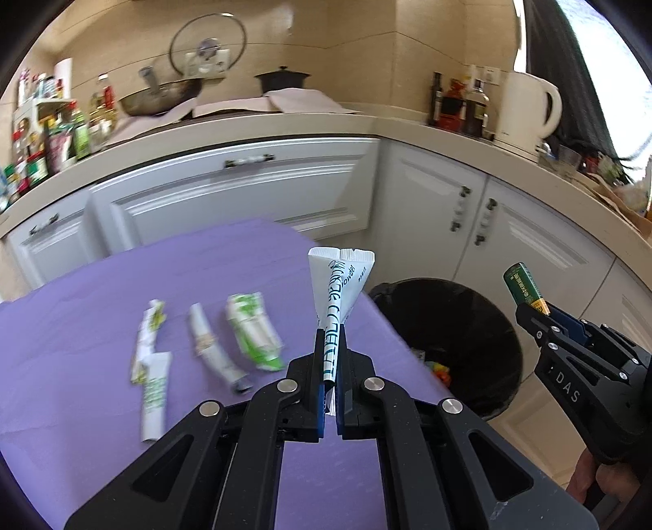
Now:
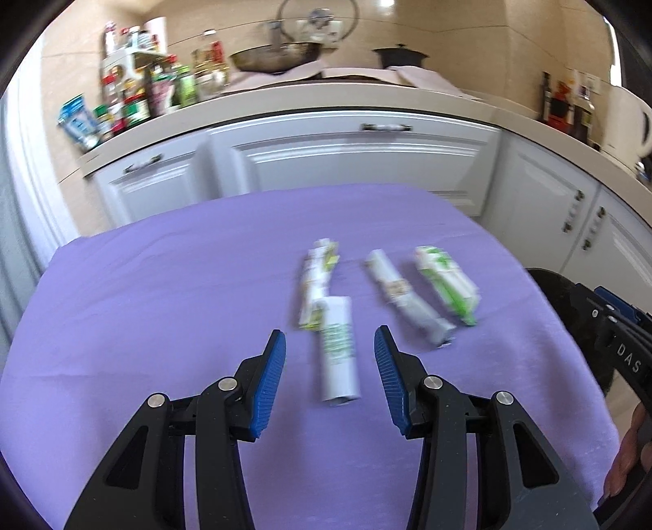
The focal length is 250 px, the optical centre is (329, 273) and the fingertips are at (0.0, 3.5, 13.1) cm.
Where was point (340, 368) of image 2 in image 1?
[151, 417]
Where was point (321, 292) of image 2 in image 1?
[148, 350]
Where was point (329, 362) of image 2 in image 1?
[145, 411]
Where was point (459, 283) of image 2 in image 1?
[257, 332]
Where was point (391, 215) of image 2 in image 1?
[227, 260]
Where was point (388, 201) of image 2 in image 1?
[230, 244]
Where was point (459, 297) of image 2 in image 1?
[255, 345]
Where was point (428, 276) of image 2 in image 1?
[232, 326]
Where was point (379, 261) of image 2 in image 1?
[196, 315]
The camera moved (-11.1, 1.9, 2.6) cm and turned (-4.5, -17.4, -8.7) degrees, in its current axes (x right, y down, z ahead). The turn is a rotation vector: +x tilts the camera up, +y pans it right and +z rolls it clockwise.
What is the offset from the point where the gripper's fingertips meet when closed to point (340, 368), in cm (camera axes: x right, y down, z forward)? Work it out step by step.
In image 1: (151, 417)
Lens distortion: too large to triangulate
Estimated depth ≈ 14.8 cm
Right of the camera ≈ 0.7 cm
Down from the camera ≈ 5.9 cm
From the fingertips = (right, down, depth) - fingertips = (0.7, 5.9, 14.8) - (0.0, 3.5, 13.1) = (0.7, 2.4, 1.7) cm
Between the fingers? no
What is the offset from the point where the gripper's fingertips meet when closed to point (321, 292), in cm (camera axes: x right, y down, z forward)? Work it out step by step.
In image 1: (148, 350)
Lens distortion: too large to triangulate
Estimated depth ≈ 20.5 cm
Right of the camera = (x - centre x) * depth / focal length = (321 - 329) * 20.5 / 250 = -0.7 cm
Down from the camera = (y - centre y) * depth / focal length = (292 - 273) * 20.5 / 250 = 1.6 cm
From the fingertips = (right, down, depth) - fingertips = (-0.7, 1.6, 20.5) - (0.0, 3.5, 13.1) = (-0.7, -1.9, 7.4) cm
Between the fingers? no
